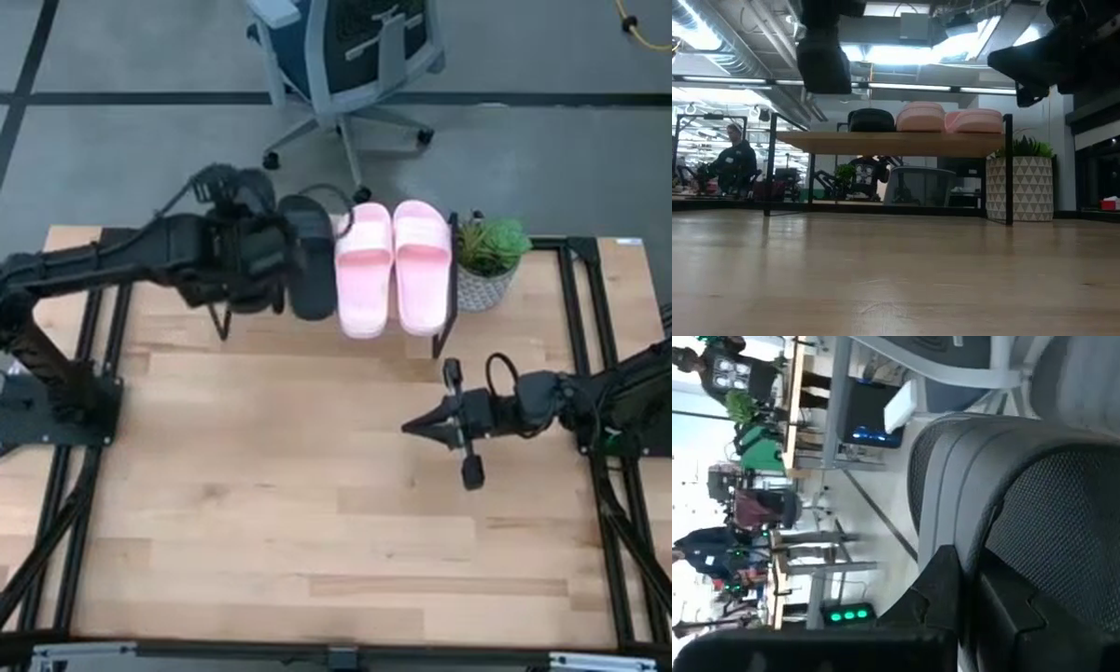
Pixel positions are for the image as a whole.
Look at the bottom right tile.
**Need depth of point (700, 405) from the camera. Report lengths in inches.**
130.2

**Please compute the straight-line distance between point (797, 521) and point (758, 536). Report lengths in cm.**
55.9

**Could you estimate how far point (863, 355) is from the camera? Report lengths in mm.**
2859

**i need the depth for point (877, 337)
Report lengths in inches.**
38.5

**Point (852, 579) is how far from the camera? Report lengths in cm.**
317.7

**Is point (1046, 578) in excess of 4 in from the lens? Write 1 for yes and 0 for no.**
1

